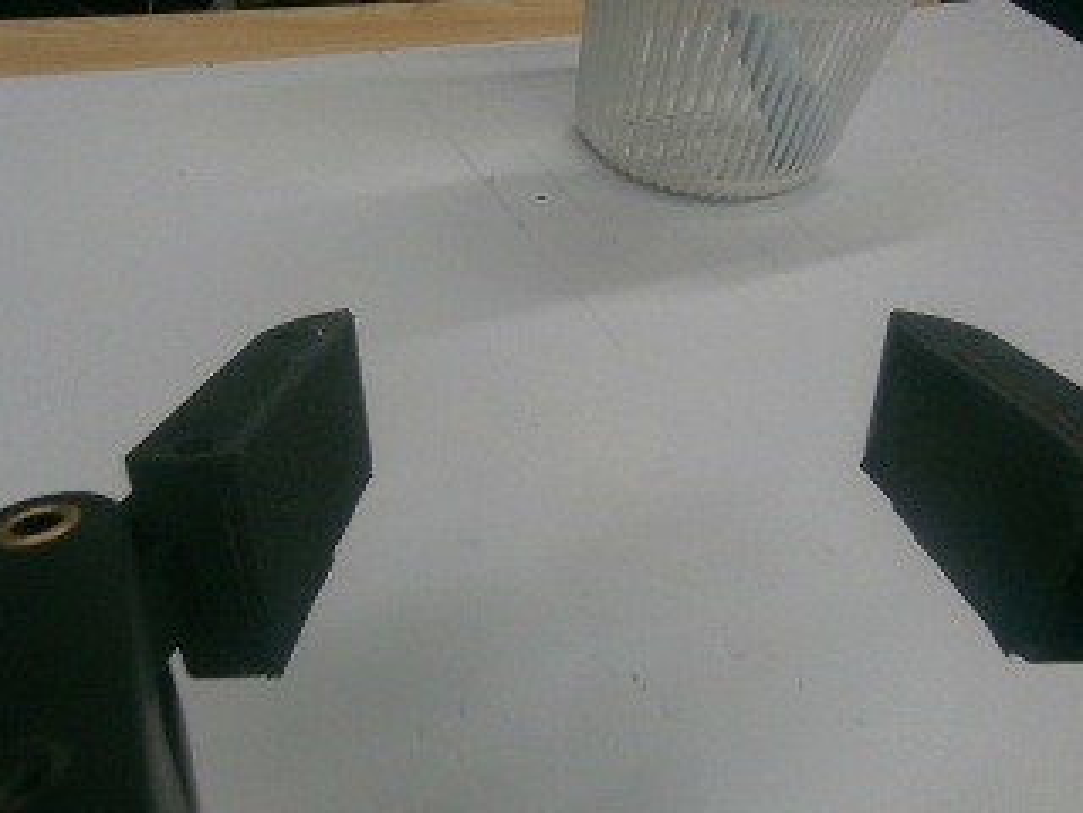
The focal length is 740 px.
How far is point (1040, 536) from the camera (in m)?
0.079
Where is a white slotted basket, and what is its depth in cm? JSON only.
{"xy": [719, 79], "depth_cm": 27.7}
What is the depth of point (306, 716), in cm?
15.6
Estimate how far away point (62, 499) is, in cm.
7.3
